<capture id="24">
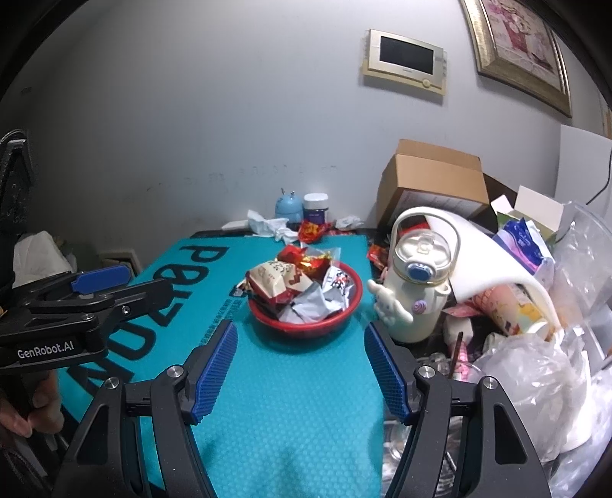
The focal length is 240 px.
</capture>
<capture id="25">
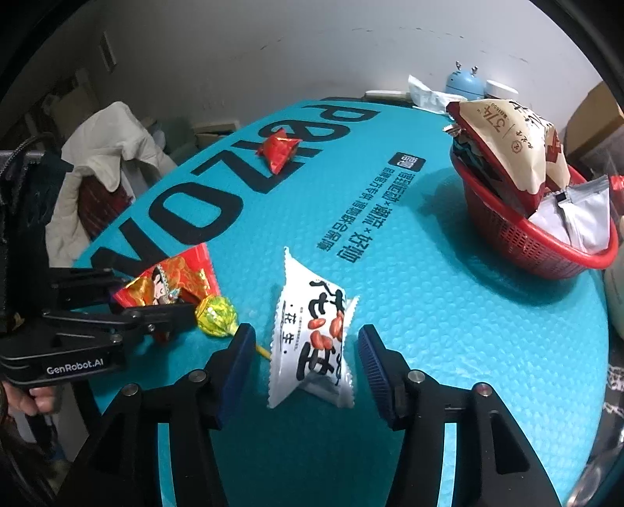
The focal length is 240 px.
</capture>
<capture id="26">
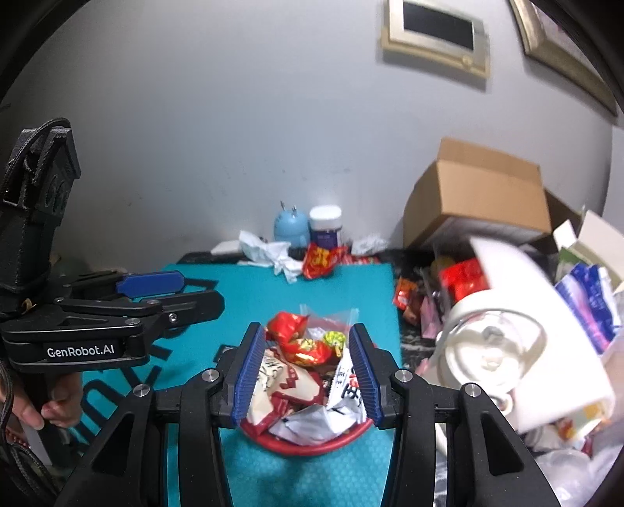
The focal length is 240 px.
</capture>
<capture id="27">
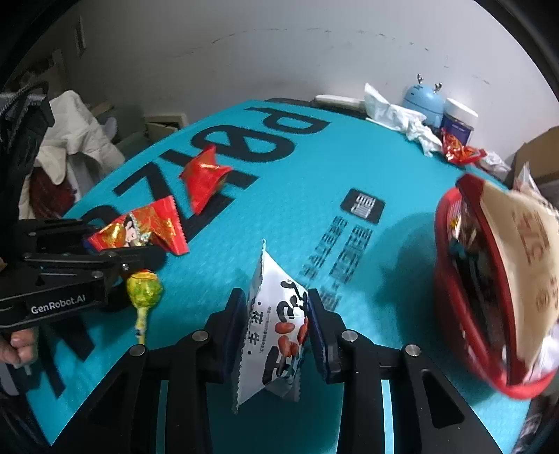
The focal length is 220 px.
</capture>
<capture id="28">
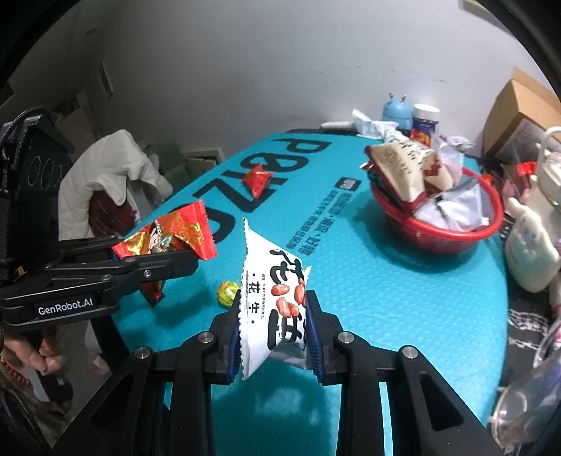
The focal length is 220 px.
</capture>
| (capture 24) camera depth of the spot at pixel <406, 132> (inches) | 21.2 |
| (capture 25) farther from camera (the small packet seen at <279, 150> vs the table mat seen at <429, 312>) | small packet |
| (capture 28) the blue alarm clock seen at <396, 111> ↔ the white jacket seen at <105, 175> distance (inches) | 37.7 |
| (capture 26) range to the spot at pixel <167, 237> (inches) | 26.6 |
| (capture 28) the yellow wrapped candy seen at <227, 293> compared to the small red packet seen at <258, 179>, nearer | yellow wrapped candy |
